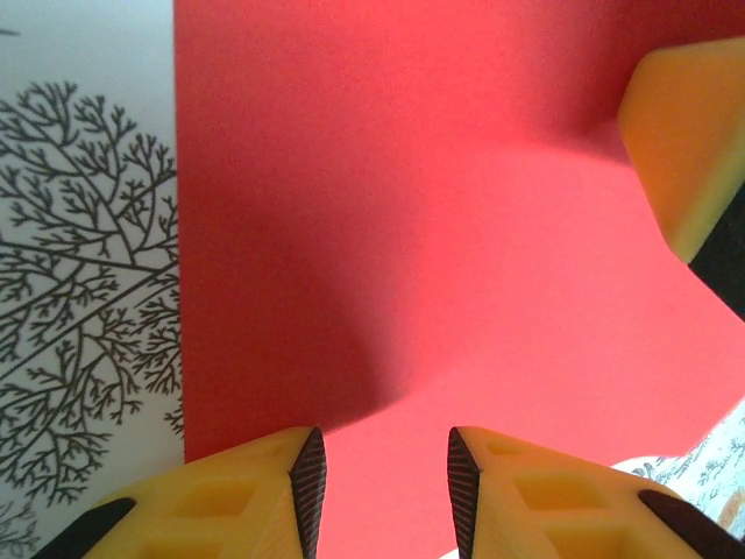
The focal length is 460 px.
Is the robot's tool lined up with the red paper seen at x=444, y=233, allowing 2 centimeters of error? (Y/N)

N

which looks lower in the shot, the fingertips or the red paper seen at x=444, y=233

the fingertips

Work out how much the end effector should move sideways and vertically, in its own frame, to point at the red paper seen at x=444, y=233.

1.2 centimeters to the right / 3.9 centimeters up

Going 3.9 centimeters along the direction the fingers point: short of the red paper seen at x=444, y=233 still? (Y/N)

N

